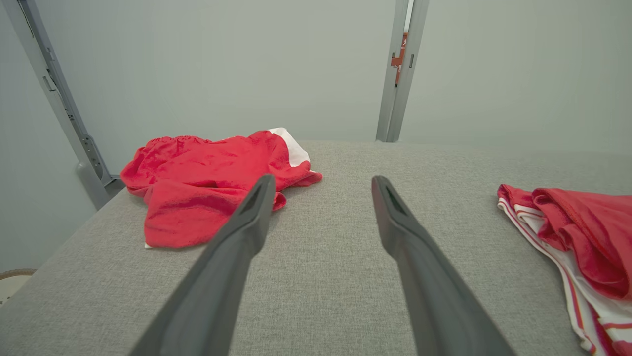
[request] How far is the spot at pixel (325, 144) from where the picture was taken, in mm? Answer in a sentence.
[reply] Looking through the camera, the spot at pixel (325, 144) is about 443 mm away.
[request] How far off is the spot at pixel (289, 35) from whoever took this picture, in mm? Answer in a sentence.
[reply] In camera coordinates, the spot at pixel (289, 35) has a depth of 632 mm.
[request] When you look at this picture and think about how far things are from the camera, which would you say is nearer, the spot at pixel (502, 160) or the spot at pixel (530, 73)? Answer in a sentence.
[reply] Out of the spot at pixel (502, 160) and the spot at pixel (530, 73), closest to the camera is the spot at pixel (502, 160).
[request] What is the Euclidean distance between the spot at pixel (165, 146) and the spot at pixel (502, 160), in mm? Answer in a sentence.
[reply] Between the spot at pixel (165, 146) and the spot at pixel (502, 160), the distance is 552 mm.
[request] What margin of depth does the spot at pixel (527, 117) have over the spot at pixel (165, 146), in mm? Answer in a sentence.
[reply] The distance from the camera to the spot at pixel (527, 117) minus the distance to the spot at pixel (165, 146) comes out to 360 mm.
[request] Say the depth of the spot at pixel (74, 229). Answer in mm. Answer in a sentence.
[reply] The camera is separated from the spot at pixel (74, 229) by 589 mm.
